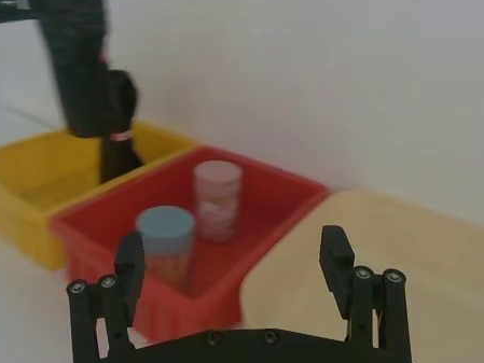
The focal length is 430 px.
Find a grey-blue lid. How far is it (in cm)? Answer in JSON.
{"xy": [166, 225], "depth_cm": 35.6}
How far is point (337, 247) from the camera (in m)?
0.161
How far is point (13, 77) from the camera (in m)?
0.784
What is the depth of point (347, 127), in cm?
45.0
